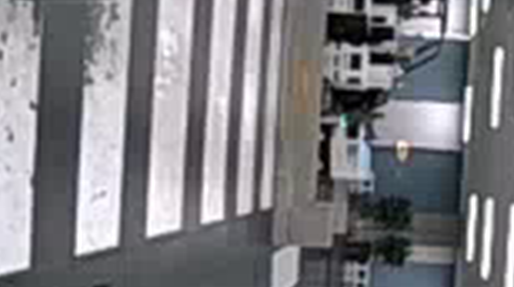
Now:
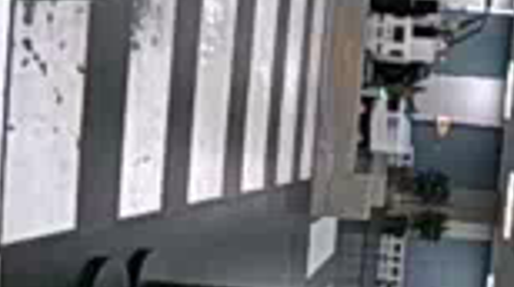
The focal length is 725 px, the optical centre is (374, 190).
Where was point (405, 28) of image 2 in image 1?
[362, 55]
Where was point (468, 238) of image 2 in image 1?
[431, 262]
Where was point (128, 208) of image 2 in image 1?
[85, 245]
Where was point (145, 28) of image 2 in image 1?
[98, 63]
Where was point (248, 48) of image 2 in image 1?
[205, 79]
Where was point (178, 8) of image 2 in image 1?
[132, 41]
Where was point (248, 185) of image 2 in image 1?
[208, 217]
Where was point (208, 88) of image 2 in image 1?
[165, 121]
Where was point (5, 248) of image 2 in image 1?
out of view
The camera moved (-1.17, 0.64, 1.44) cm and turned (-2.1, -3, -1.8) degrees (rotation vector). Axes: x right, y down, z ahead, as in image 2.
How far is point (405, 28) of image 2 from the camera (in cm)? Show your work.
Match in image 1: (362, 55)
Lens distortion: small
Corrected for the turn = (362, 55) rotated by (2.1, 3, 1.8) degrees = (405, 27)
Parallax in y = 27 - 28 = -1 px, too small to triangulate
Depth: about 964.5 cm
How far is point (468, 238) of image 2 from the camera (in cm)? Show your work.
Match in image 1: (431, 262)
Lens distortion: small
Corrected for the turn = (431, 262) rotated by (2.1, 3, 1.8) degrees = (467, 238)
Parallax in x = 467 - 468 = -1 px, too small to triangulate
Depth: about 1356.7 cm
